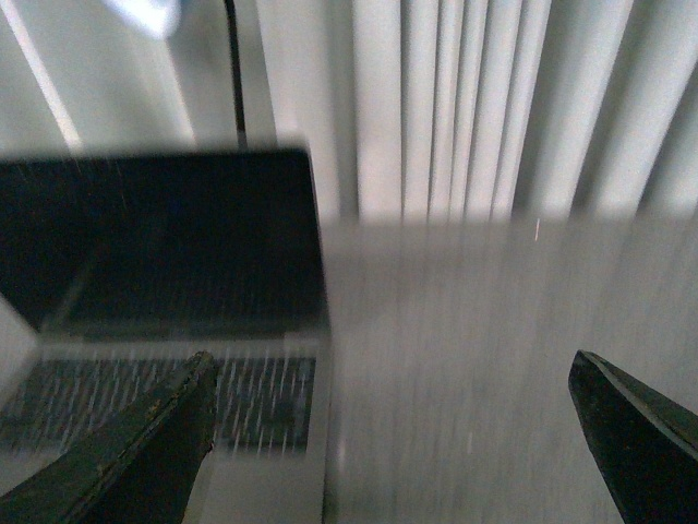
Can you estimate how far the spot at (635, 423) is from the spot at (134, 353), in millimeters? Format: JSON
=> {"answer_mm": 437}
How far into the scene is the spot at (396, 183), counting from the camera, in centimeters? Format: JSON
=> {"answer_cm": 58.3}
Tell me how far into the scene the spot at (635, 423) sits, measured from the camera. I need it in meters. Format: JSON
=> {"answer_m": 0.079}
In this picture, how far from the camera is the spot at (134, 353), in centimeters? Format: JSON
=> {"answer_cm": 42.3}
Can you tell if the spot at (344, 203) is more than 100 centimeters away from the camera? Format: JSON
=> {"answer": false}
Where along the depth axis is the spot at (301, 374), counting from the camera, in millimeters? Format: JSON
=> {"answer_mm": 391}
